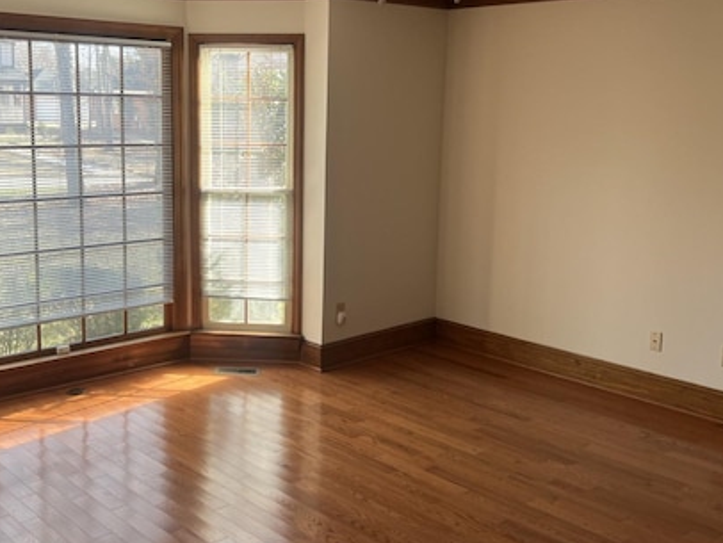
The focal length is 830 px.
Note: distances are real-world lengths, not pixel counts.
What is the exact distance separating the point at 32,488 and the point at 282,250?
2.34 m

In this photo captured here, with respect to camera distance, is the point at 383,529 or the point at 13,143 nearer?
the point at 383,529

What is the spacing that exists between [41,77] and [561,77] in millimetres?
3145

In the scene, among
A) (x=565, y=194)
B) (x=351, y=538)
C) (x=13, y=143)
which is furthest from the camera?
(x=565, y=194)

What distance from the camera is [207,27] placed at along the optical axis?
5.16 meters

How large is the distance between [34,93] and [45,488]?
7.23 ft

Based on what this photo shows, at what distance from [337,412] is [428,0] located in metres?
2.83

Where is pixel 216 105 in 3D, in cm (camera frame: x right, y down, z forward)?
(-93, -106, 525)

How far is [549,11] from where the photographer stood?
5296 millimetres

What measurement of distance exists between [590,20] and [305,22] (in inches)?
67.6

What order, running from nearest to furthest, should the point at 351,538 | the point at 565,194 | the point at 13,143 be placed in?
the point at 351,538 → the point at 13,143 → the point at 565,194

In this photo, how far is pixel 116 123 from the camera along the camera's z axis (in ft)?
16.2

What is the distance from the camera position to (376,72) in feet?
17.7

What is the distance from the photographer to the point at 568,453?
4328 millimetres

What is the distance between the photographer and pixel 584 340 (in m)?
5.40

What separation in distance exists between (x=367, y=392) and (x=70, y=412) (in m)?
1.74

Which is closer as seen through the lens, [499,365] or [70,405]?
[70,405]

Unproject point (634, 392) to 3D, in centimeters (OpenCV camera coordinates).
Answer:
(162, 72, 519)

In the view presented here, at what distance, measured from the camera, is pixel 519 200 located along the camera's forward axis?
563 centimetres

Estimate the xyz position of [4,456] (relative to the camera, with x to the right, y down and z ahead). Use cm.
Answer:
(-172, 90, 391)

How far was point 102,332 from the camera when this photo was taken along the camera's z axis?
5.14 m

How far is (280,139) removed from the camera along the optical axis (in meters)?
5.33

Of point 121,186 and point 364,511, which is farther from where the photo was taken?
point 121,186
